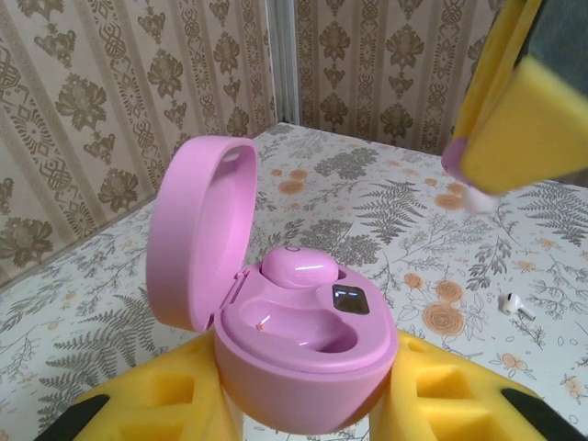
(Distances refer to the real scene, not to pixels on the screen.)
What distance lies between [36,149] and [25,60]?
102mm

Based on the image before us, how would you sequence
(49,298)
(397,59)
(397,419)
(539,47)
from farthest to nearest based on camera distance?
1. (397,59)
2. (49,298)
3. (539,47)
4. (397,419)

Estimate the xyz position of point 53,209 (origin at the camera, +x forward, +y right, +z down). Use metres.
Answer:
(0.481, -0.330, -0.016)

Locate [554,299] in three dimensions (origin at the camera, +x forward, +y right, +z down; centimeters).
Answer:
(37.1, 26.9, 8.3)

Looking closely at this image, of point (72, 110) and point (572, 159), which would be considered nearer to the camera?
point (572, 159)

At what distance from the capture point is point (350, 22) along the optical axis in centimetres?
65.7

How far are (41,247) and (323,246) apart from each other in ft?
1.255

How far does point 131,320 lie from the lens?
1.242ft

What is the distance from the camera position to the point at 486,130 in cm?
10.0

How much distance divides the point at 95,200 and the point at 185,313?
1.785 ft

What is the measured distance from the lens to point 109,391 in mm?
63

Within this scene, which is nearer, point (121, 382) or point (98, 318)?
point (121, 382)

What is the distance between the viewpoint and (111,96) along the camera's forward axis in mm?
502

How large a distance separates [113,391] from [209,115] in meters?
0.656

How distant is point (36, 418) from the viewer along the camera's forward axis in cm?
30.2

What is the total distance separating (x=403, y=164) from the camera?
612mm

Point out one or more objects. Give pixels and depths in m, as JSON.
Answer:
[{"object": "loose white earbud", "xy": [516, 306], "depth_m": 0.355}, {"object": "pink charging case", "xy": [308, 353], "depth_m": 0.063}]

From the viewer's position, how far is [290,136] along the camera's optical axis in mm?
725
